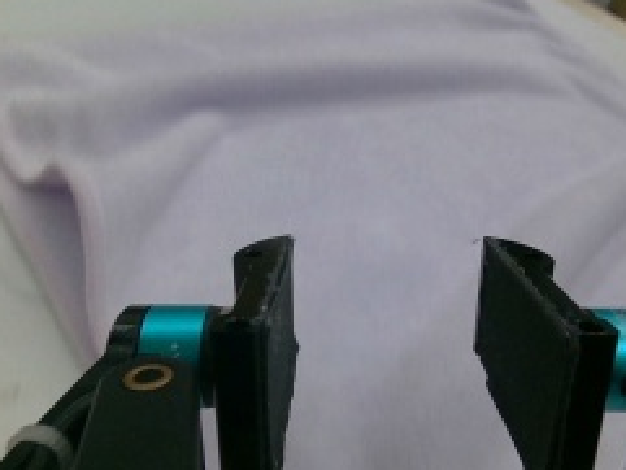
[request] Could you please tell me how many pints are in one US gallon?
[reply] 8 pints
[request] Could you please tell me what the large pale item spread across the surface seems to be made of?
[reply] Soft woven fabric
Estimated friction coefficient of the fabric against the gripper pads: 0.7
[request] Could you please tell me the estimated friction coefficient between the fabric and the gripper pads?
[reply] The estimated friction coefficient is 0.7.
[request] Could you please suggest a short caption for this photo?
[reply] Open gripper above a pale cloth
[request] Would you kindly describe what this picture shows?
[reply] A black gripper with two open jaws and teal accents is positioned above a pale lavender cloth that lies wrinkled on a light surface.
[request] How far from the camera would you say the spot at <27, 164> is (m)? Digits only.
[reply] 0.218
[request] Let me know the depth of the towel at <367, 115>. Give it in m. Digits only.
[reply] 0.289
